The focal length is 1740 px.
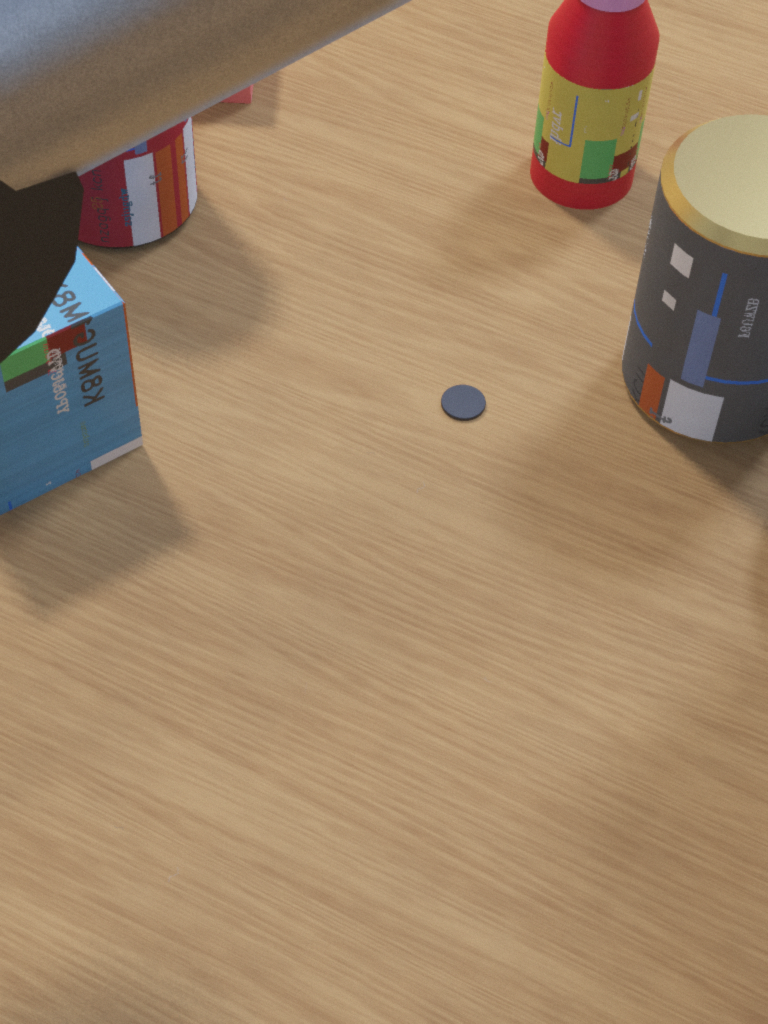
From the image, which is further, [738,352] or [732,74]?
[732,74]

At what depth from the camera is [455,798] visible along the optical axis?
0.590 m

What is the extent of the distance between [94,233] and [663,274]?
24.6cm

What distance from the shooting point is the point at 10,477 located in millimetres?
644

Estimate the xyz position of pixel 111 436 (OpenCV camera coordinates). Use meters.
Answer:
(-0.104, -0.029, 0.663)

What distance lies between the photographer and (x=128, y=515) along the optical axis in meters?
0.659

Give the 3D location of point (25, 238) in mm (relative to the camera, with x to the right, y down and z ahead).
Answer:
(-81, -62, 392)

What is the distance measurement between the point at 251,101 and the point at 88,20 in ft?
1.531

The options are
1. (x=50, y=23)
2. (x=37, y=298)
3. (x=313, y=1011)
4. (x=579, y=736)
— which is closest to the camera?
(x=50, y=23)

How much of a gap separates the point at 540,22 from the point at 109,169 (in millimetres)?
256

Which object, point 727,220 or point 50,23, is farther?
point 727,220

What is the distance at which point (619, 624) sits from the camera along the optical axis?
2.084ft

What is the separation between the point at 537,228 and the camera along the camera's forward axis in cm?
76.0

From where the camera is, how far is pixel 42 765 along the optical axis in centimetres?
59.3

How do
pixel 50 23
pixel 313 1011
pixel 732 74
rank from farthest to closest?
pixel 732 74 > pixel 313 1011 > pixel 50 23

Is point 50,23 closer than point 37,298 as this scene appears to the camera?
Yes

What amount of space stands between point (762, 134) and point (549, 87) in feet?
0.409

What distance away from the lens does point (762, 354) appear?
2.109ft

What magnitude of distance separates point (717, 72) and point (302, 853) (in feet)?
1.475

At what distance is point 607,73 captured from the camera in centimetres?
70.9

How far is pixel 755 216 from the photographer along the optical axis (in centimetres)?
60.8

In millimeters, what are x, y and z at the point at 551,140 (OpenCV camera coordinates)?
(72, -160, 747)

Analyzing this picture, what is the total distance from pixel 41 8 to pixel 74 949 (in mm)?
318
